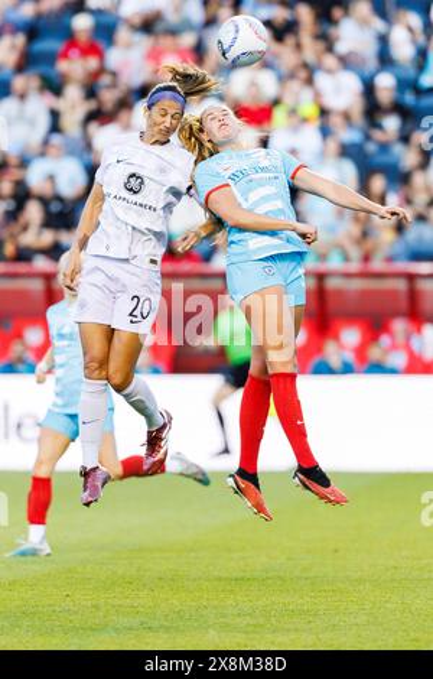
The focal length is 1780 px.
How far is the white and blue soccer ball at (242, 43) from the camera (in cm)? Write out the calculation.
Endpoints: (216, 40), (269, 40)
Actual size ≈ 30.9 cm
Size in the image = 269 - 216 = 53 px
Depth = focal length · actual size / size in the image = 1780 · 30.9 / 53 = 1037.8 cm
